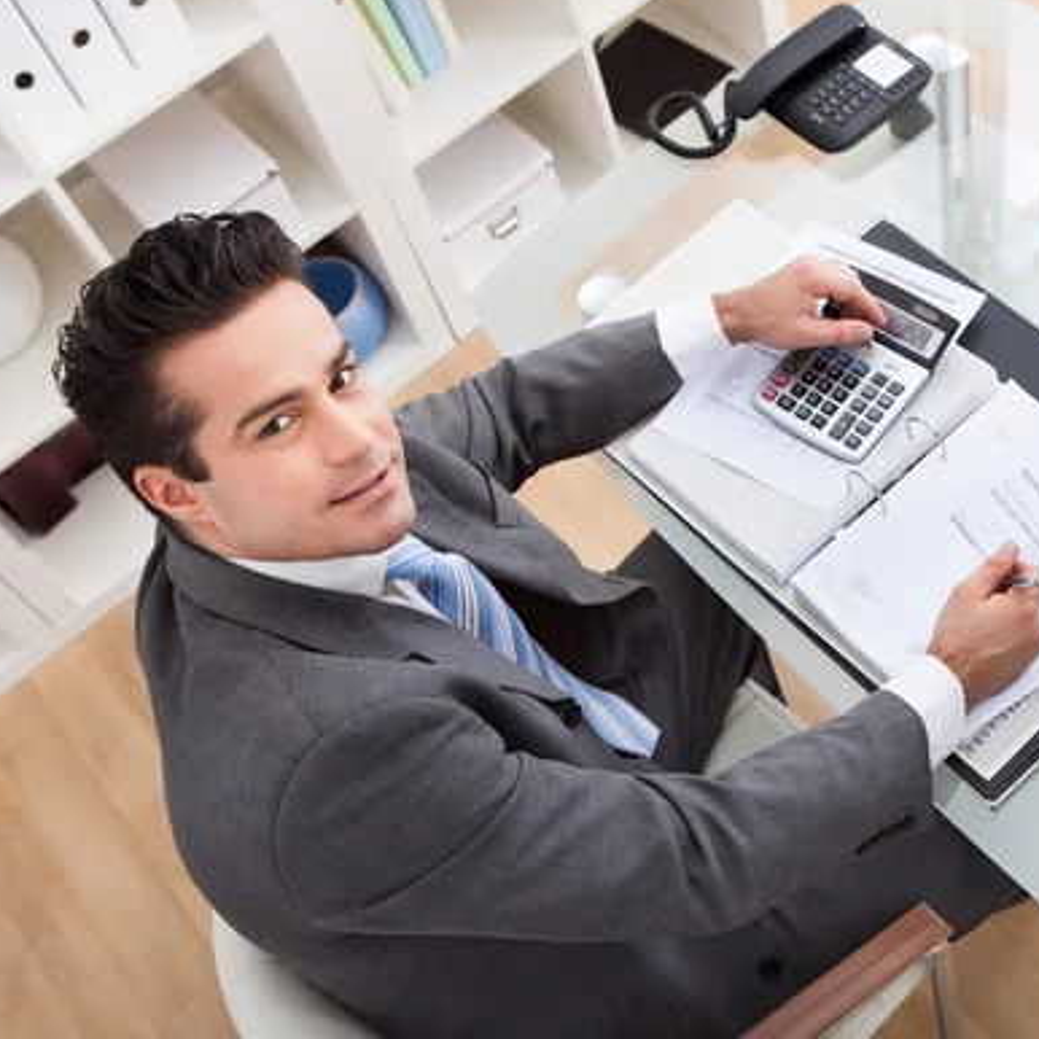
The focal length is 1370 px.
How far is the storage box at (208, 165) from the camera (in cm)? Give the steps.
Edge pixels: (88, 165), (278, 165)
Physical size across the line of sight ≈ 28.9 cm
Size in the image = 278 - 88 = 190 px
Distance = focal length × physical size / size in the image = 1370 × 28.9 / 190 = 208.4 cm
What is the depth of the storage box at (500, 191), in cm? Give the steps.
Edge pixels: (440, 232), (550, 152)
Physical size across the line of sight ≈ 24.2 cm
Size in the image = √((550 - 440)² + (232 - 152)²) = 136 px
Distance = focal length × physical size / size in the image = 1370 × 24.2 / 136 = 243.8 cm
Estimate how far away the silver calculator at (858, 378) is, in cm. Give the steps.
Edge pixels: (911, 292), (801, 440)
Physical size across the line of sight ≈ 18.3 cm
Size in the image = √((911 - 801)² + (440 - 292)²) = 184 px
Distance = focal length × physical size / size in the image = 1370 × 18.3 / 184 = 136.3 cm
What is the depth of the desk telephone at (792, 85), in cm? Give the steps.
Edge pixels: (686, 158), (904, 45)
Physical size across the line of sight ≈ 28.6 cm
Size in the image = √((904 - 686)² + (158 - 45)²) = 246 px
Distance = focal length × physical size / size in the image = 1370 × 28.6 / 246 = 159.3 cm
